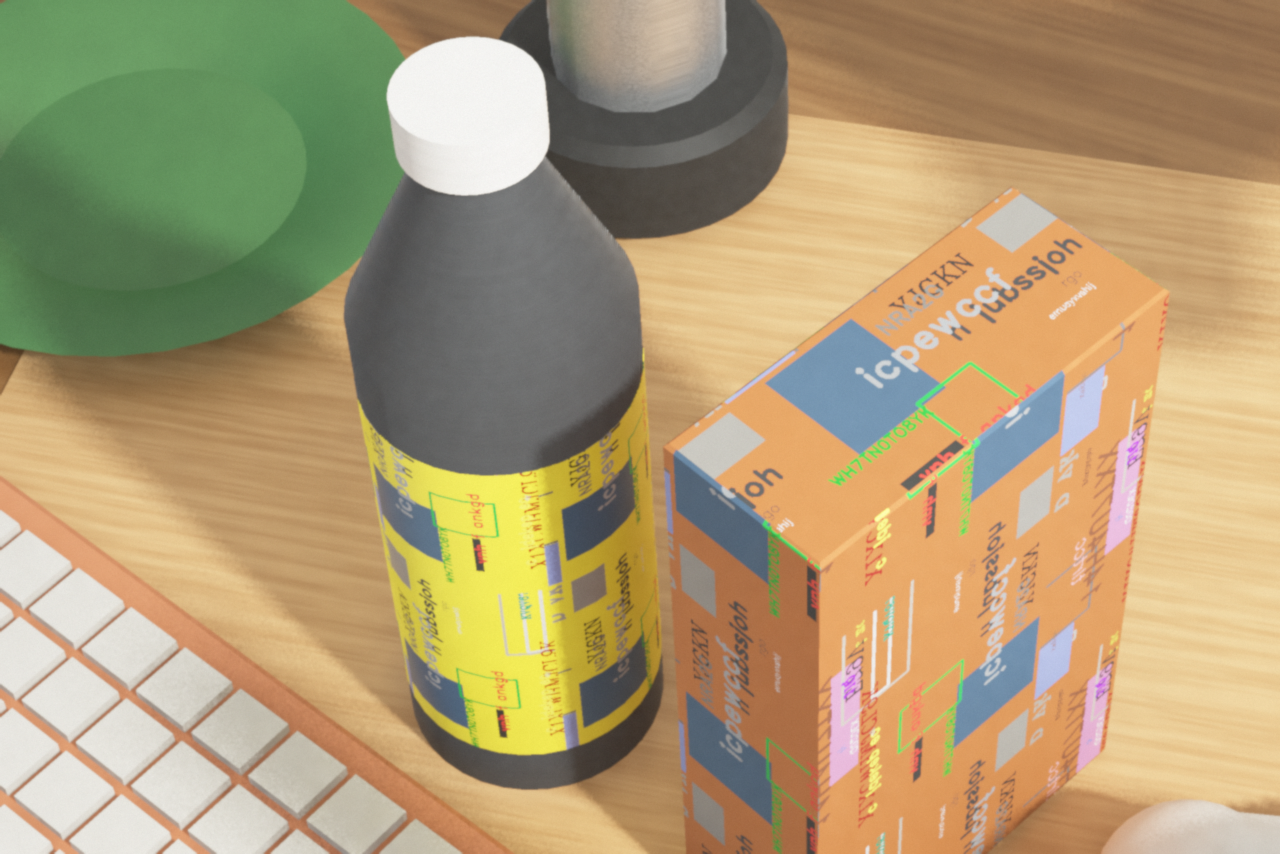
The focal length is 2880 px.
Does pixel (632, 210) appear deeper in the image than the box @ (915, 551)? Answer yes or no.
yes
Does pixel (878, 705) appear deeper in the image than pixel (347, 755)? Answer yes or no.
no
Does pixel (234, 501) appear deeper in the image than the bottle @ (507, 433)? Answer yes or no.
yes
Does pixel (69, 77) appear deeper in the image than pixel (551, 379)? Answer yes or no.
yes
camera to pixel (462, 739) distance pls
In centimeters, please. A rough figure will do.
67 centimeters
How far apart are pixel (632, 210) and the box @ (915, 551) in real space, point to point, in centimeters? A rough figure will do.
26 centimeters
